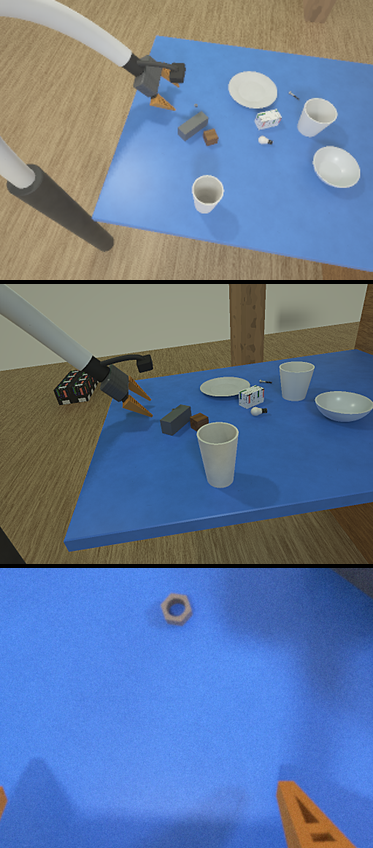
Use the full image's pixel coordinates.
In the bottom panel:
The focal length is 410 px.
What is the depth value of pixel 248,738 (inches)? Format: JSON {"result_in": 5.5}
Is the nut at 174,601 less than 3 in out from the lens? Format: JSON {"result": false}
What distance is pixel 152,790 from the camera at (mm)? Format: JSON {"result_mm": 141}
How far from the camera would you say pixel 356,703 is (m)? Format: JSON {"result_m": 0.138}
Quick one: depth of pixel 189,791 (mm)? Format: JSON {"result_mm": 140}
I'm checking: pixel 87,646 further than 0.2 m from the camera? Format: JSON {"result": false}
